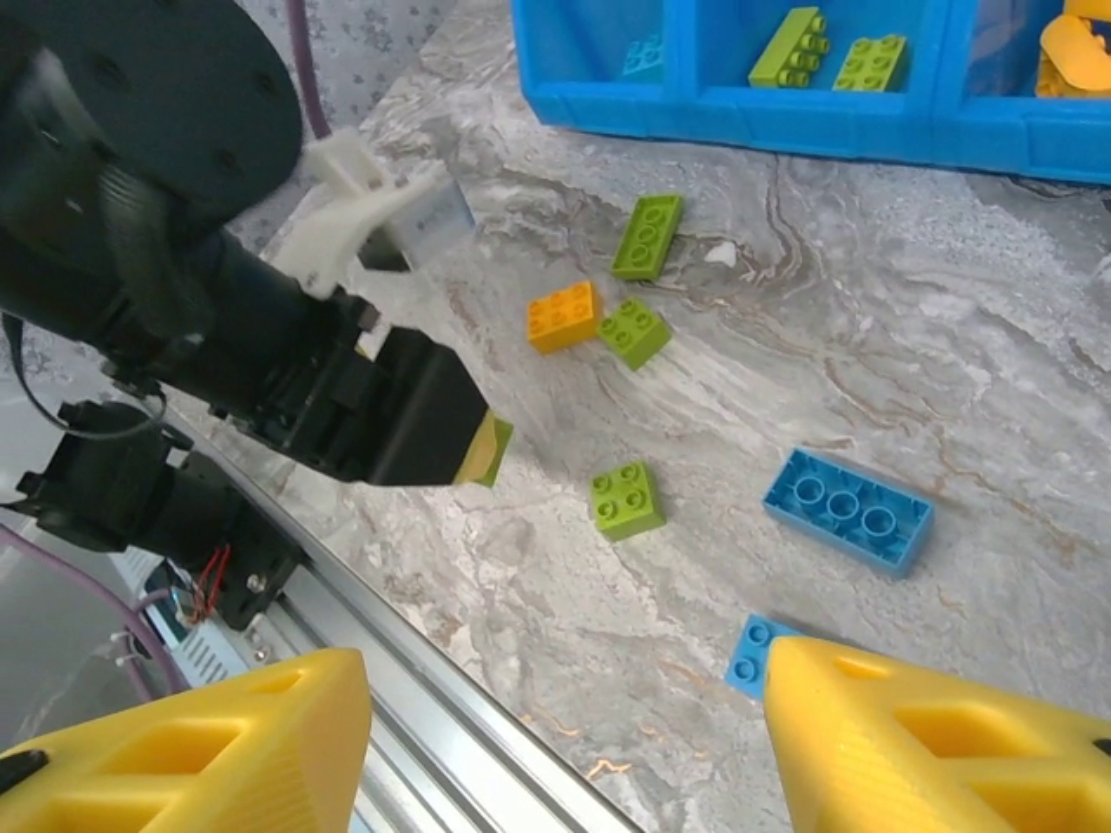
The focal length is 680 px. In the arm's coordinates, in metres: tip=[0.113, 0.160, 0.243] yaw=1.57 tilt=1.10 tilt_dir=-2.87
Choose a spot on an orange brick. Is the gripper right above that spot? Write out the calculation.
Orange brick: at (565, 316)
Spot straight below the gripper: (842, 793)
Gap right in the picture ≈ -0.101 m
Gap up in the picture ≈ 0.273 m
Picture right, in the arm's axes = (cos(yaw), sin(yaw)) = (cos(1.57), sin(1.57)) = (0.001, 1.000)
Picture up, in the arm's axes = (-sin(yaw), cos(yaw)) = (-1.000, 0.001)
Move = gap right × picture right + gap up × picture up = -0.101 × (0.001, 1.000) + 0.273 × (-1.000, 0.001) = (-0.273, -0.101) m
New position = tip + move = (0.113, 0.160) + (-0.273, -0.101) = (-0.160, 0.059) m
Distance to move = √((-0.273)² + (-0.101)²) = 0.291 m
Lined up (within 0.02 m)? 0.291 ≥ 0.02, so no
